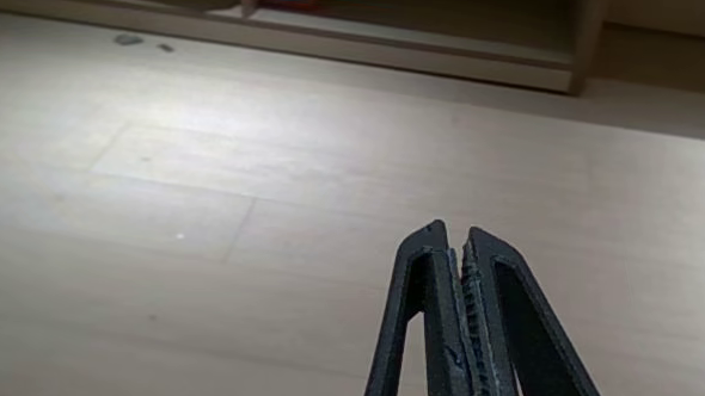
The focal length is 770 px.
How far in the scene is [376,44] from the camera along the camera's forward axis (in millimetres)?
1872

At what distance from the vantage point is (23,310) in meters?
1.106

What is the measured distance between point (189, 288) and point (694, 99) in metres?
1.343

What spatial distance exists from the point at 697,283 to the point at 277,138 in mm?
829

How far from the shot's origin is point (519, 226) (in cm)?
135.9

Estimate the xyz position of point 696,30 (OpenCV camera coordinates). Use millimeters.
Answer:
(995, -482, 2215)

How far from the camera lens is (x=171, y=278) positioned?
1188 millimetres

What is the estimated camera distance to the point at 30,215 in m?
1.298

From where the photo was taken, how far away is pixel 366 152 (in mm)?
1547

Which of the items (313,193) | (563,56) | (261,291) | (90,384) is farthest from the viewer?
(563,56)

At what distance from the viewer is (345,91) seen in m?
1.763

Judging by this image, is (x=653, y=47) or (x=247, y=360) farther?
(x=653, y=47)

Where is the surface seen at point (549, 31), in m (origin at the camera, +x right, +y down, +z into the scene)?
(0.503, -0.419, 1.974)

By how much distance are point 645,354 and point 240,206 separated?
2.340 feet

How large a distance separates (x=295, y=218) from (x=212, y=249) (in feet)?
0.530

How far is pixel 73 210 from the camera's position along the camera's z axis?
51.94 inches

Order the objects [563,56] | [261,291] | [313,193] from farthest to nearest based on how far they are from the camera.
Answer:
[563,56] > [313,193] > [261,291]

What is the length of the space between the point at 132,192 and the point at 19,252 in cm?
22.5

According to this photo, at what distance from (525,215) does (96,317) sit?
0.755m

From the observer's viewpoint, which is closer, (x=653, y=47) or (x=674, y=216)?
(x=674, y=216)

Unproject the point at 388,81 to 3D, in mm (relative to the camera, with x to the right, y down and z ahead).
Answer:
(89, -265, 1814)

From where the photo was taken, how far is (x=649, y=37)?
216.5 cm
